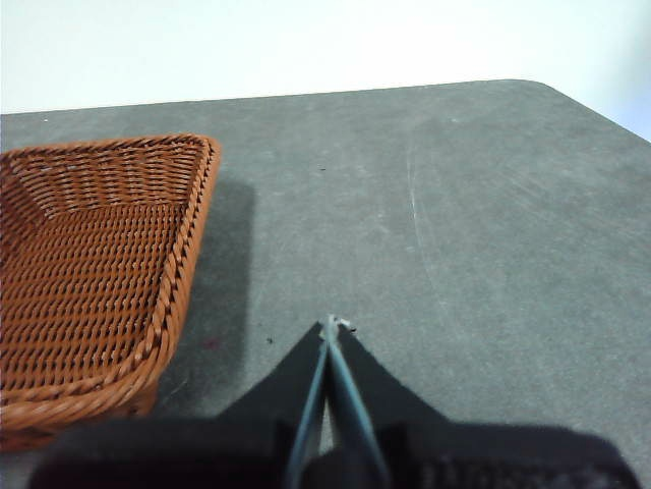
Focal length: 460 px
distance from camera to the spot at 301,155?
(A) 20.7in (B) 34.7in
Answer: (A) 20.7in
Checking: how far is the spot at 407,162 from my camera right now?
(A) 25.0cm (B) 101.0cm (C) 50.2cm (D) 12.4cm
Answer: (C) 50.2cm
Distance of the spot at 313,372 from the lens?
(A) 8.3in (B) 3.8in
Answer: (B) 3.8in
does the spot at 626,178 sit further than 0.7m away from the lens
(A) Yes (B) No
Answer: (B) No
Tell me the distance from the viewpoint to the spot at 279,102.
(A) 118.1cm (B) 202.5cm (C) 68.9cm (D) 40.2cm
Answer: (C) 68.9cm
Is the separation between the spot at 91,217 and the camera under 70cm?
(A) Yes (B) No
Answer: (A) Yes
